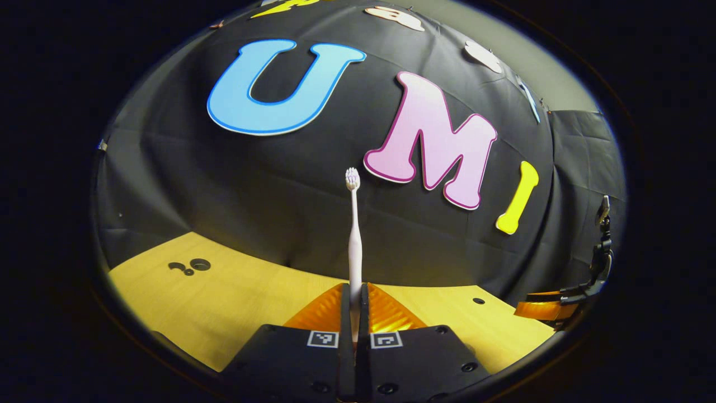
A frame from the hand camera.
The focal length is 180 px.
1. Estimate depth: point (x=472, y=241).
48 cm
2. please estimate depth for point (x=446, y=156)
37 cm
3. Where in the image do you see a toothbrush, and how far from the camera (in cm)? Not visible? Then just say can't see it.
(x=354, y=246), 14 cm
